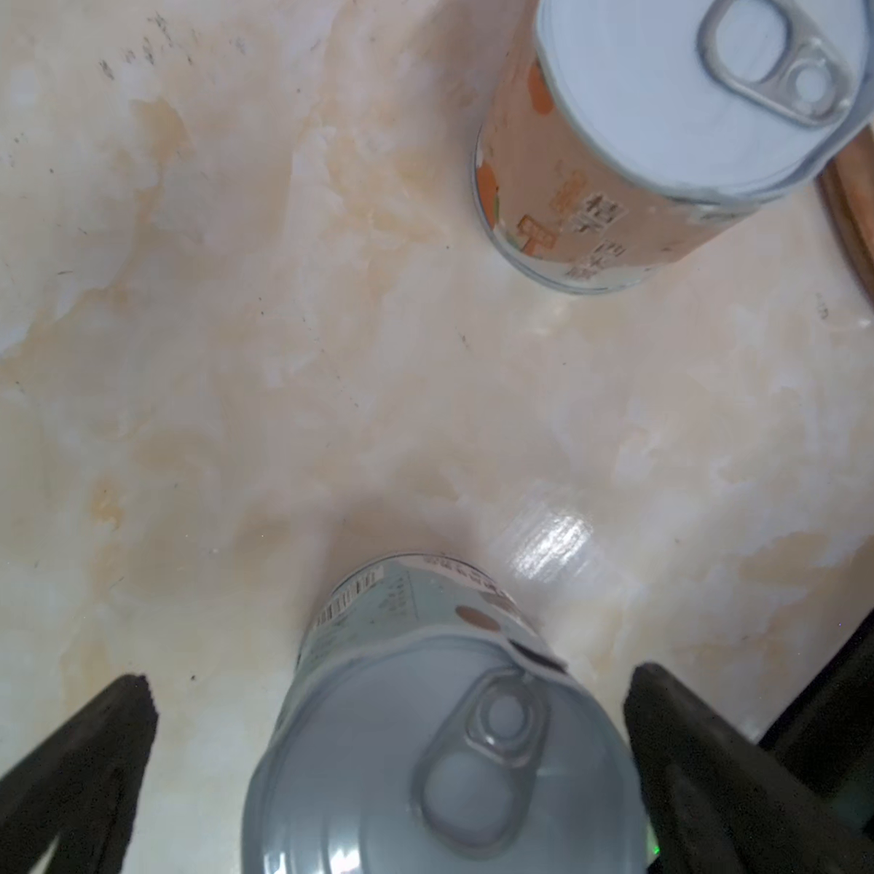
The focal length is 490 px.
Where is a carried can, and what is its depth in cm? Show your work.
Location: (443, 757)
Opposite edges: (280, 713), (604, 713)
Apparent span = 604 - 280 = 324 px
Physical span: about 6.1 cm
Depth = focal length * physical span / apparent span = 490 * 6.1 / 324 = 9.2 cm
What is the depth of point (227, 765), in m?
0.149
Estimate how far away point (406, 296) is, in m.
0.158
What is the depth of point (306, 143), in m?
0.160
